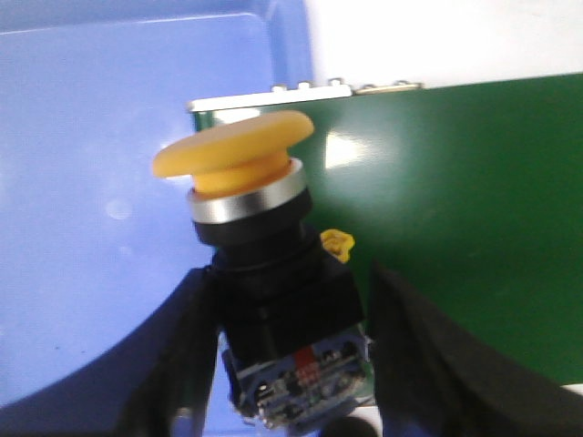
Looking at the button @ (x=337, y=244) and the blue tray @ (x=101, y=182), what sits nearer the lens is the button.
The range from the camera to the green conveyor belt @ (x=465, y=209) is 20.7 centimeters.
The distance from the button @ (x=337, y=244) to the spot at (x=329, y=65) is 14.9 centimeters.
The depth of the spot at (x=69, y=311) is 29.5 centimeters.
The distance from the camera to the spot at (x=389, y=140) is 20.4 centimeters.
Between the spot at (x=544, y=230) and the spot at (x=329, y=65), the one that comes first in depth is the spot at (x=544, y=230).
